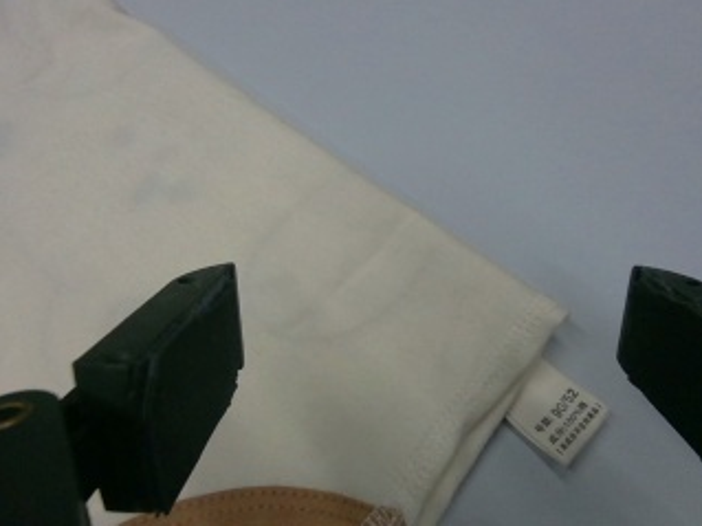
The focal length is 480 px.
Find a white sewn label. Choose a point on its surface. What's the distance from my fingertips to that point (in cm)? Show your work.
Where the fingertips would meet: at (428, 289), depth ≈ 11.2 cm
White sewn label: at (557, 414), depth ≈ 12.5 cm
Ahead = object depth - fingertip depth = 12.5 - 11.2 = 1.3 cm
Right of the fingertips ≈ 3.5 cm
Down from the fingertips ≈ 3.4 cm
Straight-line distance = √(ahead² + right² + down²) = √(1.3² + 3.5² + 3.4²) = 5.0 cm
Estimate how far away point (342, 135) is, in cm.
18.2
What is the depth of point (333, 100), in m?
0.19
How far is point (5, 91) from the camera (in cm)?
20.5
